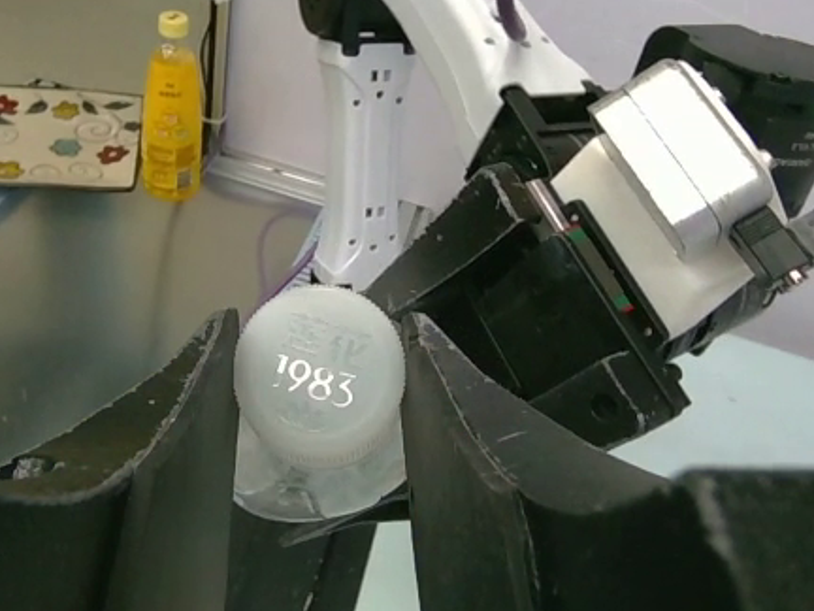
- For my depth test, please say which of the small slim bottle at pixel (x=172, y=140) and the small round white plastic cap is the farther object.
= small slim bottle
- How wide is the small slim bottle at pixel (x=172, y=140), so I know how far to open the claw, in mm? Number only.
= 62
